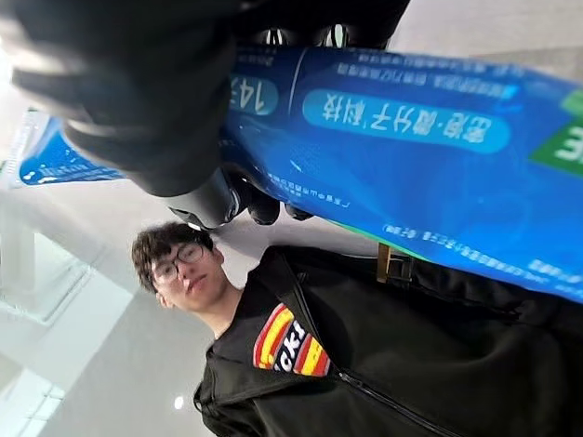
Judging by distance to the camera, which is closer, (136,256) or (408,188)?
(408,188)

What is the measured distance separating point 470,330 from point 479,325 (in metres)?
0.011

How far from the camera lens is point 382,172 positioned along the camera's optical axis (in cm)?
7.9

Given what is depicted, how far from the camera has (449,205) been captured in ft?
0.261

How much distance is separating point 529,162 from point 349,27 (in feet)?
0.203

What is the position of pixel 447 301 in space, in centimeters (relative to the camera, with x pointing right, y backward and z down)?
(19.2, -36.8, 10.3)

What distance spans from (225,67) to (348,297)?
39.2 centimetres

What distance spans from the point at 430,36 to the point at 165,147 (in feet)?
1.176

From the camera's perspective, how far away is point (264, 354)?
0.438m

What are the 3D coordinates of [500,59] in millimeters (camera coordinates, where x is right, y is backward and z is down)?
(213, -318, -163)

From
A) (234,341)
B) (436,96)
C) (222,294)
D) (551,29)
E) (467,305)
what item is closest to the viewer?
(436,96)

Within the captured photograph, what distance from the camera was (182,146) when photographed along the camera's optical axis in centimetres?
7.3

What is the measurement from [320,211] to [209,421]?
0.549 m

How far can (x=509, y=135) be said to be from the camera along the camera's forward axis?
0.073m

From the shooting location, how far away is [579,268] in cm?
7.0

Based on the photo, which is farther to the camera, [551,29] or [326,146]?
[551,29]

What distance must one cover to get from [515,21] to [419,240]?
1.089 ft

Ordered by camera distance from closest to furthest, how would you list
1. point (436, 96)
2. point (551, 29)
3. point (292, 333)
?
point (436, 96)
point (551, 29)
point (292, 333)

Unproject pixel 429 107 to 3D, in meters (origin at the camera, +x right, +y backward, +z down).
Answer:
(0.033, -0.074, -0.027)

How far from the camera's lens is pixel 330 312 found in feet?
1.347

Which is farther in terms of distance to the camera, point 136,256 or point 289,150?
point 136,256

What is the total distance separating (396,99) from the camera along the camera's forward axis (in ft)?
0.228

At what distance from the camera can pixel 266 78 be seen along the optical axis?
74mm
